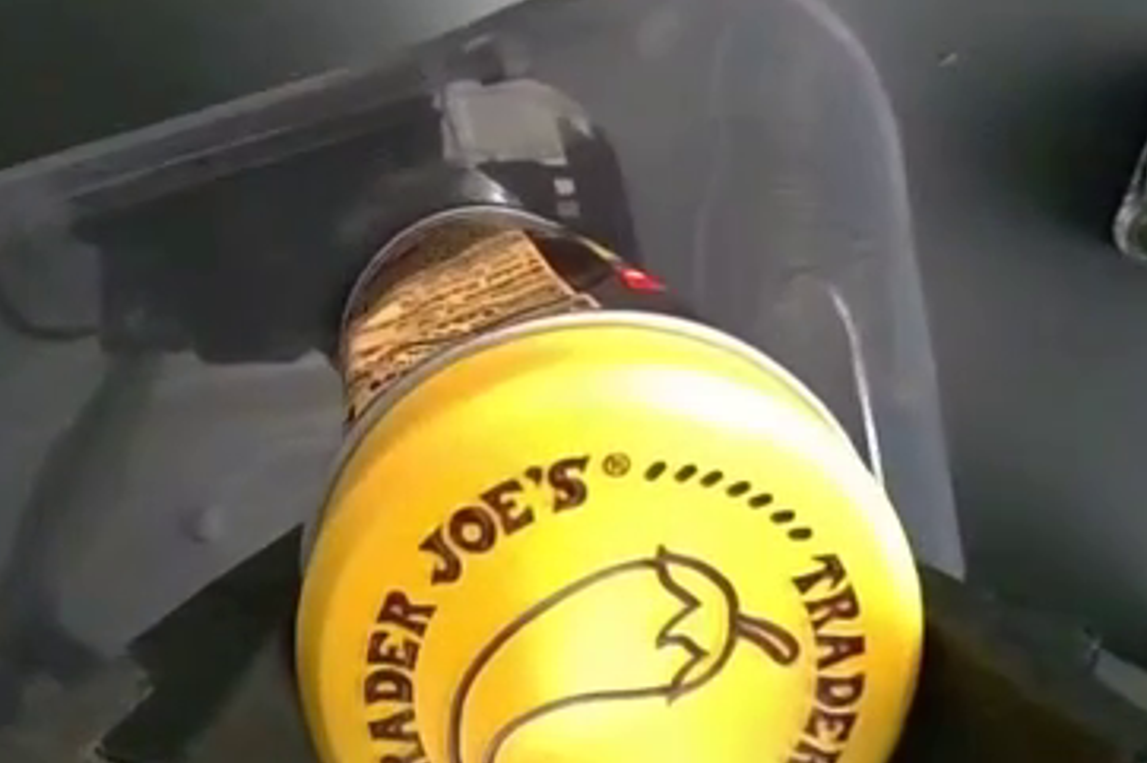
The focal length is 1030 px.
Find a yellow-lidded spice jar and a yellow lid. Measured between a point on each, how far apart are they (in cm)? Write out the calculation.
Yellow-lidded spice jar: pixel (609, 615), depth ≈ 7.4 cm
Yellow lid: pixel (375, 669), depth ≈ 7.4 cm
Difference across the image ≈ 1.7 cm
Depth difference = 7.4 - 7.4 = 0.0 cm
Straight-line distance = √(difference across the image² + depth difference²) = √(1.7² + 0.0²) = 1.7 cm
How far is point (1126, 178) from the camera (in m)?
0.20
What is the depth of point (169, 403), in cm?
18.1
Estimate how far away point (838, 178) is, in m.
0.19
